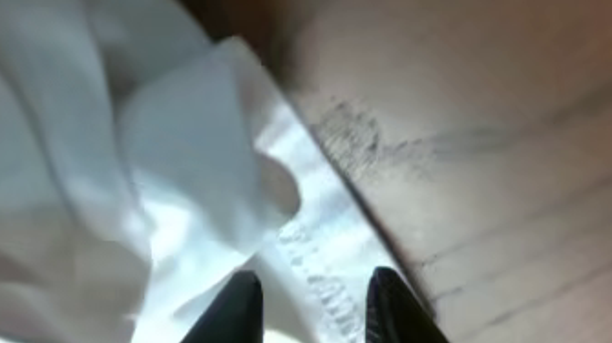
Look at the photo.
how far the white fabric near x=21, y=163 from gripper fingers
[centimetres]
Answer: The fingertips are 5.7 cm from the white fabric near x=21, y=163.
